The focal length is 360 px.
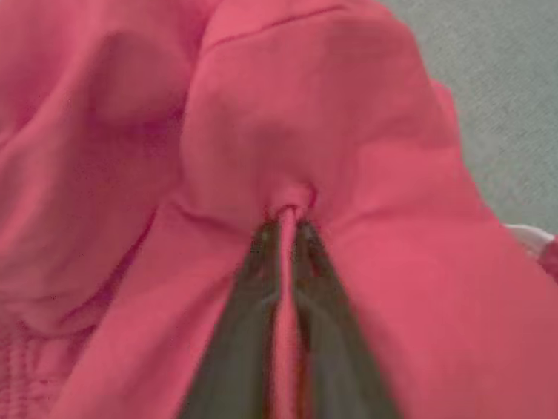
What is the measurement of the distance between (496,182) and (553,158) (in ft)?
0.15

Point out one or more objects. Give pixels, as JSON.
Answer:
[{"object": "garment", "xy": [330, 107]}]

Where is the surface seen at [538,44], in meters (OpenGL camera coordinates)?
(0.154, 0.098, -0.206)

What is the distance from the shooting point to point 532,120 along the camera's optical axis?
0.576 feet

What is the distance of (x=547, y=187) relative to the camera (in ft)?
0.53

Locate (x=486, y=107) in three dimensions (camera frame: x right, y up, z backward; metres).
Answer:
(0.099, 0.048, -0.168)

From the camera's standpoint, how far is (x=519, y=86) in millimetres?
183

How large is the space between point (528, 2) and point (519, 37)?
0.153 feet

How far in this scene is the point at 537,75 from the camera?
0.19m

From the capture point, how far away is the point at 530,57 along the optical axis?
0.646 feet

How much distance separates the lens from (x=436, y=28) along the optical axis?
0.18 meters

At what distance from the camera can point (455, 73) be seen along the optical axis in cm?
17.1

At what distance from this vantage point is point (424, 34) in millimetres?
178
